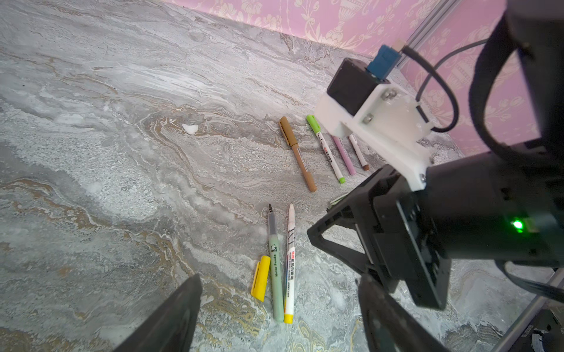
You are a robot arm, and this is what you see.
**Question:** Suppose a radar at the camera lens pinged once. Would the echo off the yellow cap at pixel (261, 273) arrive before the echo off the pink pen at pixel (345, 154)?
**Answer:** Yes.

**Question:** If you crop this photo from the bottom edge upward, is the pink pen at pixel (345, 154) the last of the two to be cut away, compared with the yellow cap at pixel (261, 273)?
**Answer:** Yes.

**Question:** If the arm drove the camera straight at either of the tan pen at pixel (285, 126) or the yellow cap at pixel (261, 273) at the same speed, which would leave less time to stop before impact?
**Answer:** The yellow cap.

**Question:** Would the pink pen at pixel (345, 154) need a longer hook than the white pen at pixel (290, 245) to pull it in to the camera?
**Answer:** Yes.

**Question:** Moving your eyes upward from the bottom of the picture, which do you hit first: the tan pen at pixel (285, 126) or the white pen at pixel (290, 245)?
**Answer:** The white pen.

